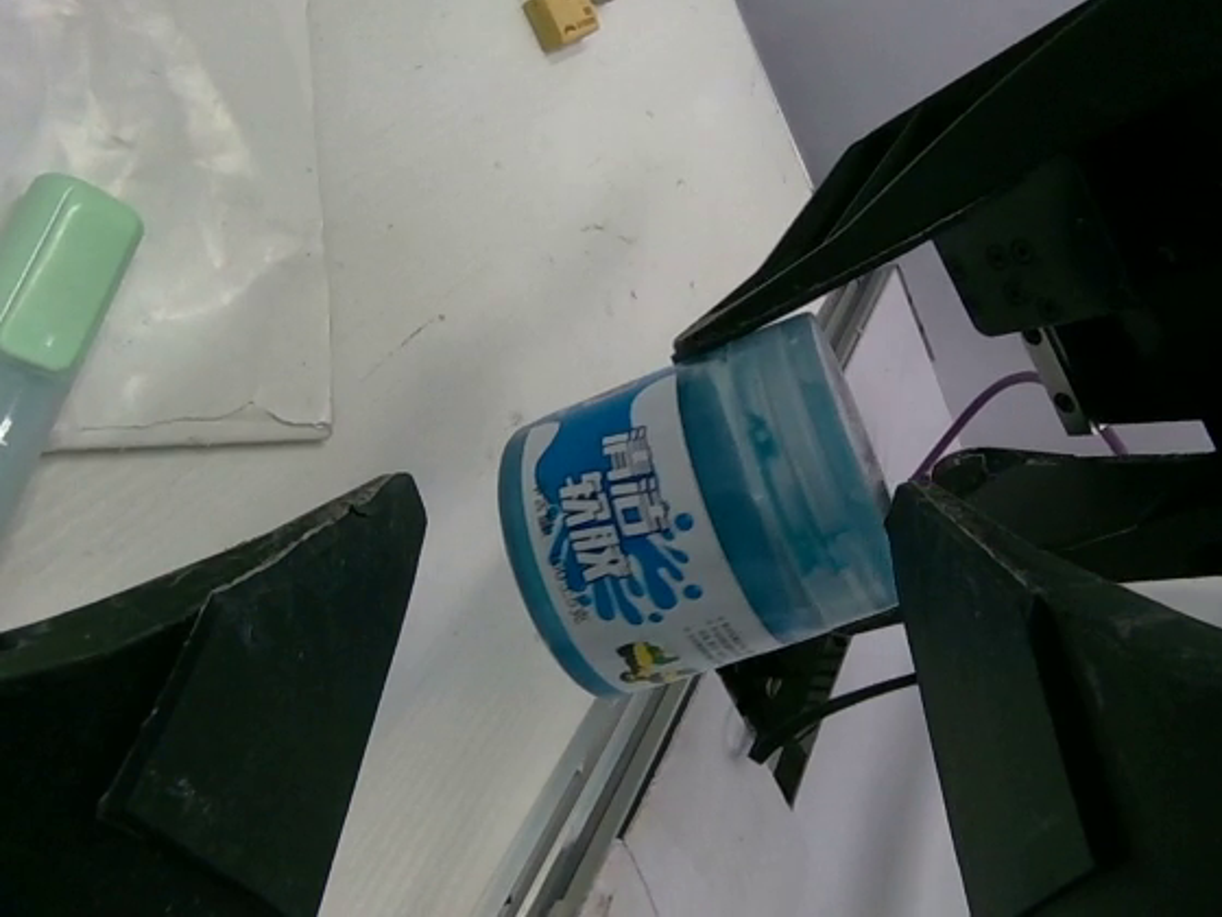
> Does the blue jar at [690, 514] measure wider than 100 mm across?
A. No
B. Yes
A. No
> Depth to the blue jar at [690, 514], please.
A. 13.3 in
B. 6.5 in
B. 6.5 in
